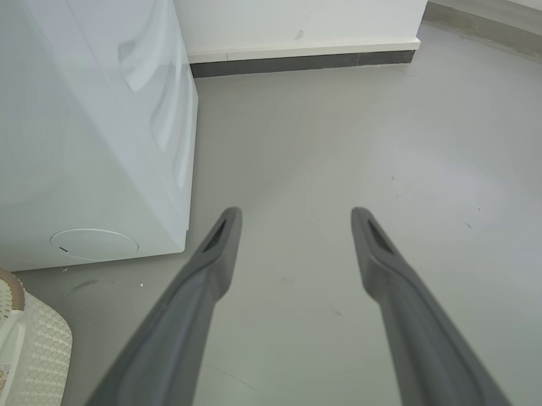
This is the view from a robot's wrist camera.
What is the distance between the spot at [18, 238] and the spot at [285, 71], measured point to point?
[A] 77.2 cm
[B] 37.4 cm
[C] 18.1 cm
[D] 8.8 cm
[A]
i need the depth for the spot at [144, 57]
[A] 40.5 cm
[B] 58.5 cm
[A]
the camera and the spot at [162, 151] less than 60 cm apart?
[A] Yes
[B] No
[A]
